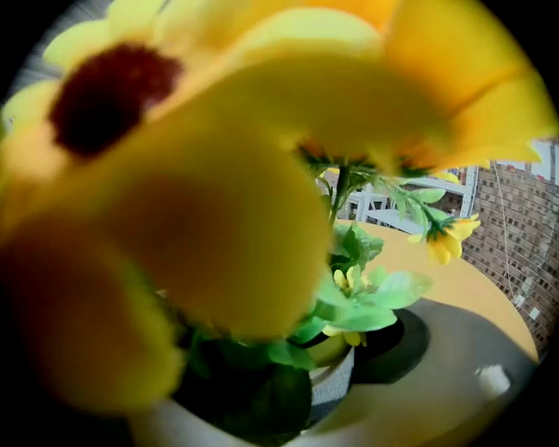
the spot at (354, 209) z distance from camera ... 231.7 centimeters
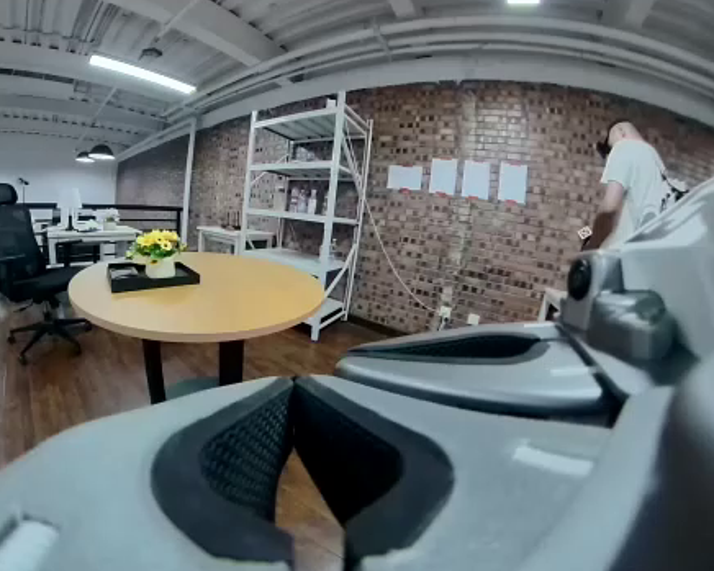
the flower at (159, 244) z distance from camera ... 65.5 centimeters
